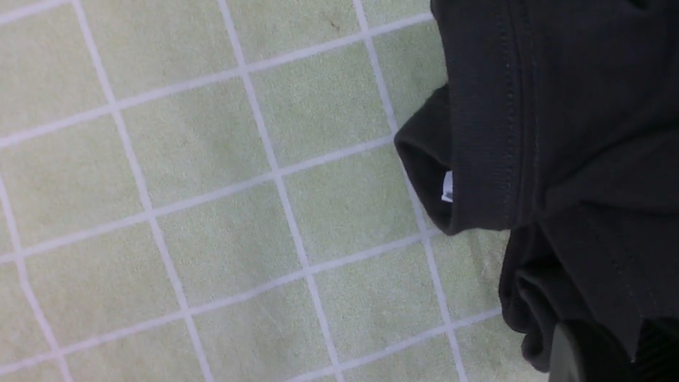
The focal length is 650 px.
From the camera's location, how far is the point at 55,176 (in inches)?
9.25

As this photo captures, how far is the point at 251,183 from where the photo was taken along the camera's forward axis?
0.242 metres

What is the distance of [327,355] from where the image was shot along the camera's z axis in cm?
25.2

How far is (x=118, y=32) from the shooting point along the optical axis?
0.232 m

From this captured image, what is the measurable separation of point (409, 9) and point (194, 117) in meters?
0.088

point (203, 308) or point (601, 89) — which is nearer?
point (601, 89)

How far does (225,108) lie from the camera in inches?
9.39

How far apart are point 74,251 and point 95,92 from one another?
5.7cm

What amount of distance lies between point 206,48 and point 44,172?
2.81 inches

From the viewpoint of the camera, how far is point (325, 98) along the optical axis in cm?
24.3

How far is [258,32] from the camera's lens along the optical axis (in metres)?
0.238

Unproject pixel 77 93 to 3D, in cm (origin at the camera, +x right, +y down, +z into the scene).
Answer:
(-9.1, -3.4, 23.3)

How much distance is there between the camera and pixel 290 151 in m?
0.243

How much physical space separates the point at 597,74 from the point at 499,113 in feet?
0.107

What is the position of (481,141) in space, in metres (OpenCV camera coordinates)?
(0.044, -0.015, 0.200)

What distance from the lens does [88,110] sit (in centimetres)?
23.4

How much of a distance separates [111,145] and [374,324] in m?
0.117

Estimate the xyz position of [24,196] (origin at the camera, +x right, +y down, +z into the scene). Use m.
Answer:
(-0.110, 0.002, 0.235)

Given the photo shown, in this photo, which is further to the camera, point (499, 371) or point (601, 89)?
point (499, 371)

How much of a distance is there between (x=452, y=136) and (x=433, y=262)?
66 millimetres

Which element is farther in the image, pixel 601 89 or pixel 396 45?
pixel 396 45
